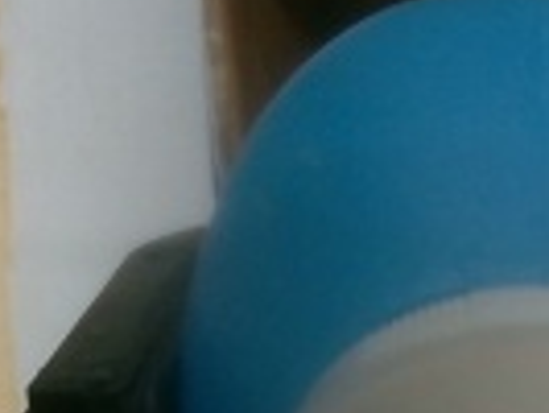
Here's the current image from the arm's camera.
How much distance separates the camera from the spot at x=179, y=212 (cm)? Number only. 37.3
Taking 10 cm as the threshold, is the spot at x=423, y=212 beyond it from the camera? nope
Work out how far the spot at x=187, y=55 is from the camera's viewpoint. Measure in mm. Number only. 360
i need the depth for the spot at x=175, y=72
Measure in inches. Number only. 14.3
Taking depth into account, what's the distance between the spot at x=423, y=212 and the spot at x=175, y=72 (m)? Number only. 0.300
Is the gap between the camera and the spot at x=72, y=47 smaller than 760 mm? yep
